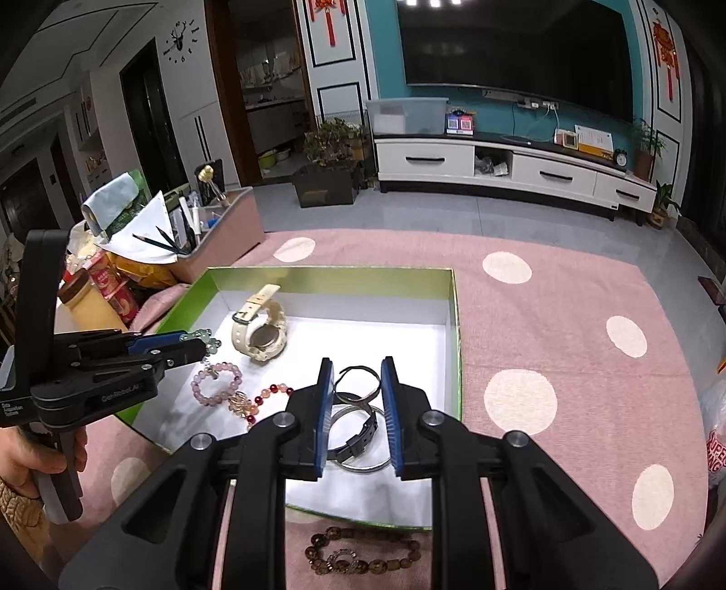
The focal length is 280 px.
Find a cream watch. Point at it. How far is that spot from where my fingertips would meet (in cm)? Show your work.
Where the fingertips would meet: pixel (361, 371), depth ≈ 12.9 cm
Cream watch: pixel (266, 341), depth ≈ 27.5 cm
Ahead = object depth - fingertip depth = 27.5 - 12.9 = 14.6 cm
Right of the fingertips ≈ -9.7 cm
Down from the fingertips ≈ 1.1 cm
Straight-line distance = √(ahead² + right² + down²) = √(14.6² + (-9.7)² + 1.1²) = 17.6 cm
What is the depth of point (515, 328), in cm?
26.6
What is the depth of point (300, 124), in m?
3.224
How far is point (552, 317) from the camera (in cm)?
26.6
